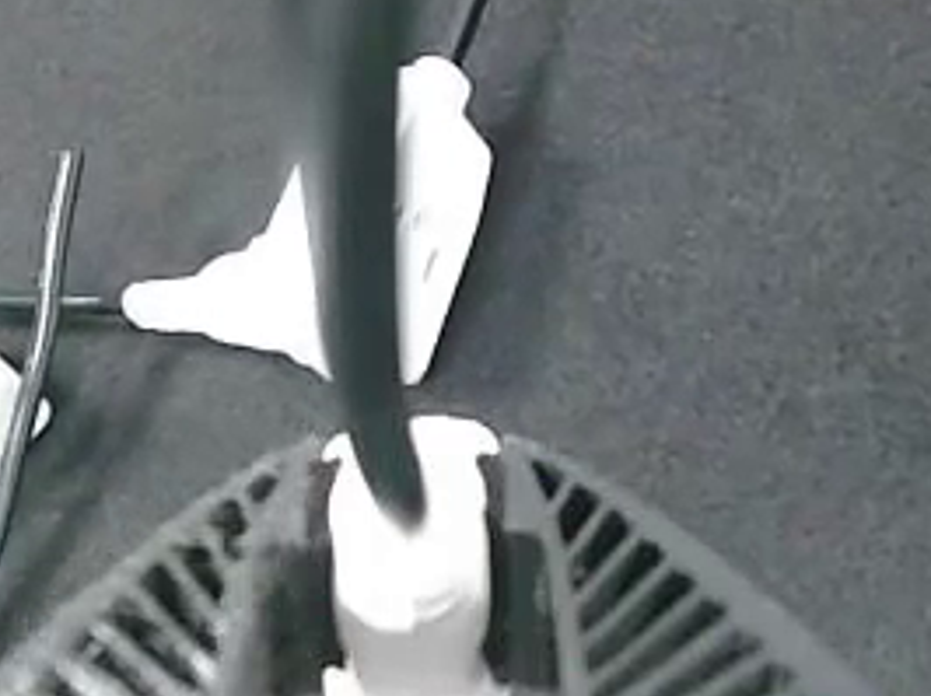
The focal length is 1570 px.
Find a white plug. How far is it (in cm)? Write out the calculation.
Position in the image: (411, 592)
Edge pixels: (334, 578), (491, 578)
Size in the image = 491 - 334 = 157 px
True size: about 1.2 cm
Distance = focal length * true size / size in the image = 1570 * 1.2 / 157 = 12.0 cm
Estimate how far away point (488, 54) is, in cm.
28.5
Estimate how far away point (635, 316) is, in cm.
24.5
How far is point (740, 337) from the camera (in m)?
0.236
